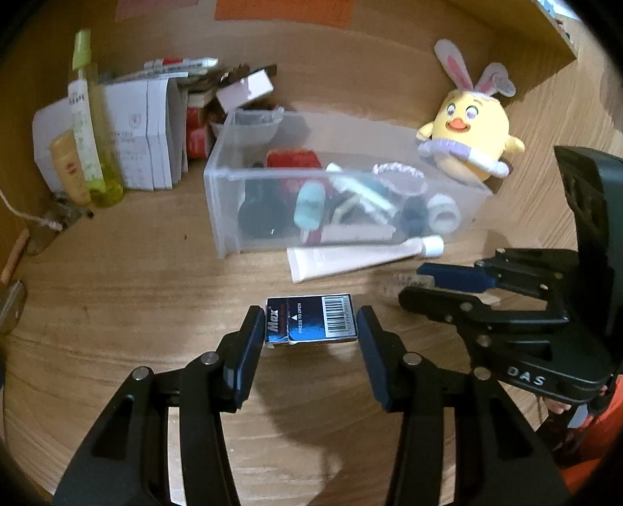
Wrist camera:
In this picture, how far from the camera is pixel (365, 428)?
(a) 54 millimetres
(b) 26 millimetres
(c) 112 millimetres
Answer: (c)
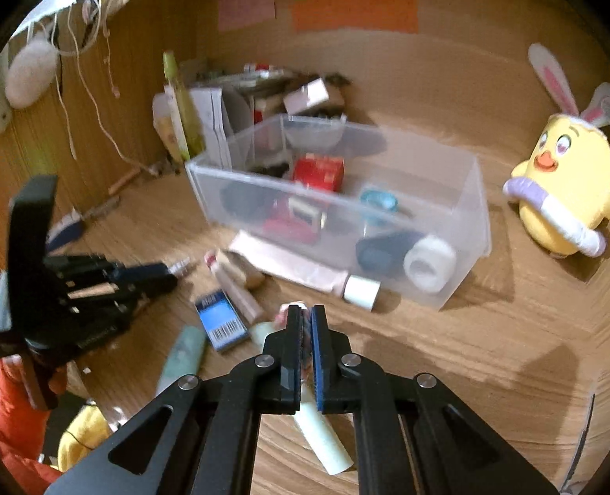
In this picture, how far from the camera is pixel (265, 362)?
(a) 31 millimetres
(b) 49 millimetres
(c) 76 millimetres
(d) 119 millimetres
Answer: (c)
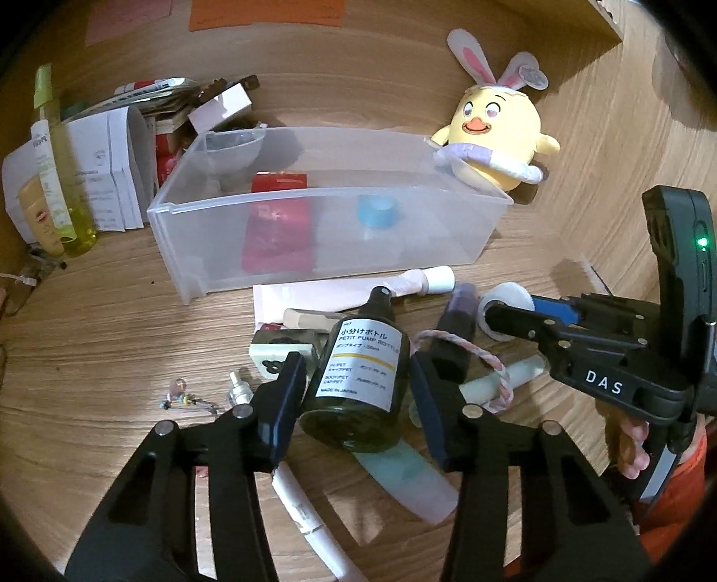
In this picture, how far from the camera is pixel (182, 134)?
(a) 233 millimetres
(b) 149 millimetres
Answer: (a)
